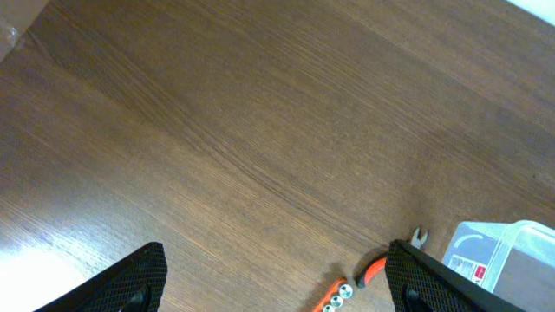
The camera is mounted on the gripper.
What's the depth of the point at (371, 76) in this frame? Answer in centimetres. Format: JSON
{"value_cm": 39.5}
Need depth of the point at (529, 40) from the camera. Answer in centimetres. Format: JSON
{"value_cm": 40.7}
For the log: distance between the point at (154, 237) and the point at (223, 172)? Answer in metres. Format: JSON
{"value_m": 0.120}
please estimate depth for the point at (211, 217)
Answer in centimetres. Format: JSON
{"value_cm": 36.5}
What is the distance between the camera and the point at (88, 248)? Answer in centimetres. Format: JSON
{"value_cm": 35.8}
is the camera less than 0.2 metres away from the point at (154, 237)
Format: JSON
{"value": false}
